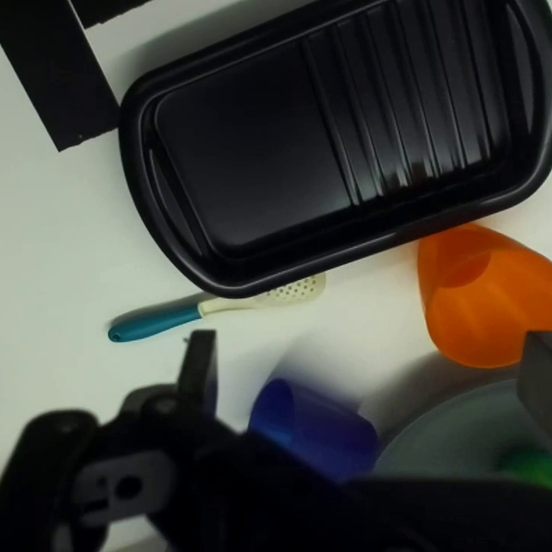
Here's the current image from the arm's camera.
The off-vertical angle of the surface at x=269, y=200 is 89 deg.
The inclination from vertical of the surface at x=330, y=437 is 33 deg.
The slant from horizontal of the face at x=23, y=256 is 0 deg.
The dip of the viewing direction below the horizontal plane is 64 deg.
